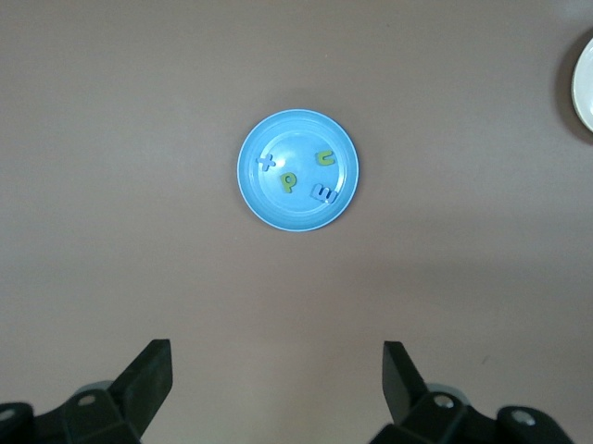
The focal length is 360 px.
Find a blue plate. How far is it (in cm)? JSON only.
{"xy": [297, 166], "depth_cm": 60.7}
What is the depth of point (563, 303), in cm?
62.6
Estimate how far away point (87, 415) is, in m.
0.097
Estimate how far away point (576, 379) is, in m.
0.642
